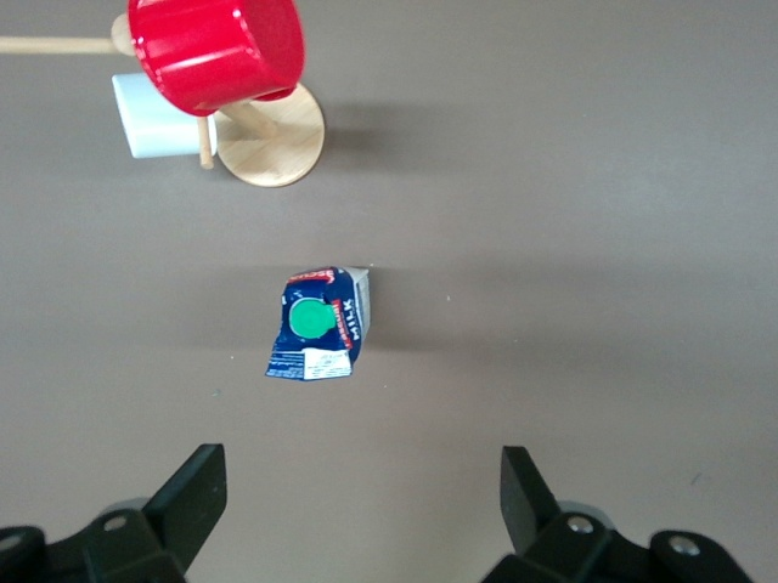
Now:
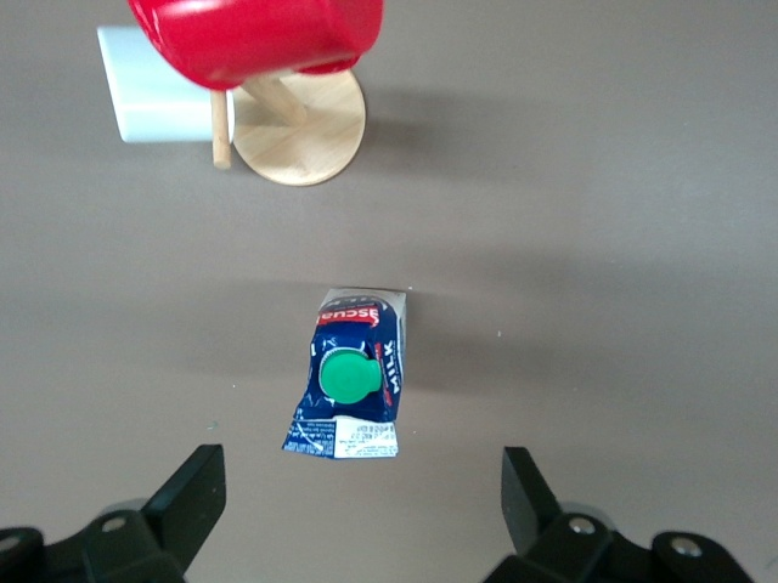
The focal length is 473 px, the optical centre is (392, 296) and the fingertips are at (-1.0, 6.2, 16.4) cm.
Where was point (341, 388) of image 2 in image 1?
[306, 327]
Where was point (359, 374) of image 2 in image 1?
[318, 316]
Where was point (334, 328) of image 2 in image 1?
[300, 284]
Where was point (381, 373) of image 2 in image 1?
[335, 315]
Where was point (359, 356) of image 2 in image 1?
[318, 303]
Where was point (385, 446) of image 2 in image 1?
[342, 367]
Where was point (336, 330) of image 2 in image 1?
[300, 286]
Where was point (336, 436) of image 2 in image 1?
[305, 364]
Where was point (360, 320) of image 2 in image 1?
[319, 278]
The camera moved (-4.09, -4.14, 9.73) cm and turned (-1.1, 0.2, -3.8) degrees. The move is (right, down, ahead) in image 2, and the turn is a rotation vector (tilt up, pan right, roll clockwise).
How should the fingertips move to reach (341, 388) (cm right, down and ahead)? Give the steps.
In image 1: (306, 327)
Lens distortion: small
Corrected for the turn = (306, 327) rotated by (1.1, -0.2, 3.8) degrees = (303, 312)
Shift in y = 312 - 388 = -76 px
Pixels from centre = 312 - 296 = 16 px
Depth = (focal length * move down - pixels from centre * move ahead) / shift = (473 * (-4.14) - 16 * 9.73) / (-76) = (-1958.22 - 155.68) / (-76) = -2113.9 / (-76) = 27.8 cm
Right of the camera = (x - centre x) * depth / focal length = (341 - 392) * 27.8 / 473 = -3.0 cm
Down from the camera = (y - centre y) * depth / focal length = (388 - 296) * 27.8 / 473 = 5.4 cm
Offset = (right, down, depth) - fingertips = (-3.0, 5.4, 27.8) - (-1.0, 6.2, 16.4) = (-2.0, -0.8, 11.4) cm
Between the fingers? no
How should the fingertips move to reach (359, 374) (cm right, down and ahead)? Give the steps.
In image 1: (318, 316)
Lens distortion: small
Corrected for the turn = (318, 316) rotated by (1.1, -0.2, 3.8) degrees = (315, 302)
Shift in y = 302 - 374 = -72 px
Pixels from centre = 302 - 296 = 6 px
Depth = (focal length * move down - pixels from centre * move ahead) / shift = (473 * (-4.14) - 6 * 9.73) / (-72) = (-1958.22 - 58.38) / (-72) = -2016.6 / (-72) = 28.0 cm
Right of the camera = (x - centre x) * depth / focal length = (359 - 392) * 28.0 / 473 = -2.0 cm
Down from the camera = (y - centre y) * depth / focal length = (374 - 296) * 28.0 / 473 = 4.6 cm
Offset = (right, down, depth) - fingertips = (-2.0, 4.6, 28.0) - (-1.0, 6.2, 16.4) = (-1.0, -1.6, 11.6) cm
Between the fingers? no
